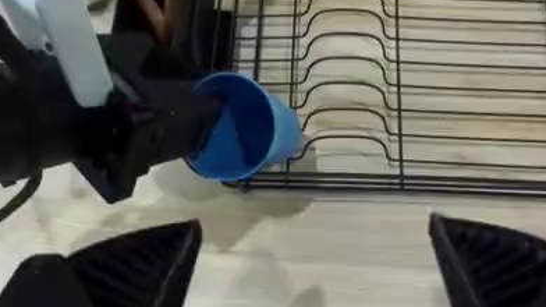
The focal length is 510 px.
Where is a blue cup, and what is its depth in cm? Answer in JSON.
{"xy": [254, 140], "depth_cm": 40.1}
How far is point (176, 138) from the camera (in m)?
0.301
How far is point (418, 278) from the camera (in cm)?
46.6
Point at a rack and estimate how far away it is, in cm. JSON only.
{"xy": [446, 69], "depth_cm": 53.1}
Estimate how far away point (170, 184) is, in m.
0.497
